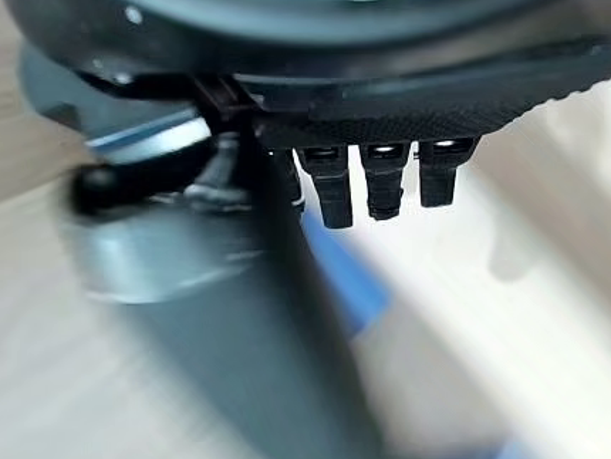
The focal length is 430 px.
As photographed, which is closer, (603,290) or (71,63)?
(71,63)

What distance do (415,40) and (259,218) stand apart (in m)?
0.031

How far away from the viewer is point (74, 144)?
1.631 feet

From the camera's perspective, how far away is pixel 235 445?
0.223ft

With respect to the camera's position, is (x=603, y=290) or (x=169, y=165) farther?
(x=603, y=290)

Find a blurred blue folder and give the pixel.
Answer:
(353, 287)

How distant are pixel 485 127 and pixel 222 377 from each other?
6.2cm

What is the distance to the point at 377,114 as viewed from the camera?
69mm

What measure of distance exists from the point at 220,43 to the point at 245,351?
0.136 ft

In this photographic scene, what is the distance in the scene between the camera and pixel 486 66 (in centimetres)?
5.9

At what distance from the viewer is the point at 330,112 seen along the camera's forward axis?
0.068m

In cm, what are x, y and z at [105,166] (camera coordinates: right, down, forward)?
(-2.8, -0.9, 6.3)

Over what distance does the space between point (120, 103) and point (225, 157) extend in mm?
16

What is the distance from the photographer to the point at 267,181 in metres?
0.065

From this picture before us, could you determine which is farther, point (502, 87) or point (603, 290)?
point (603, 290)

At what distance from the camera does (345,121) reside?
0.071 metres

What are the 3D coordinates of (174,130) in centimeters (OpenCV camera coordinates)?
(-1.9, -1.4, 6.3)

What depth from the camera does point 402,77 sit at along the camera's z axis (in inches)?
2.36
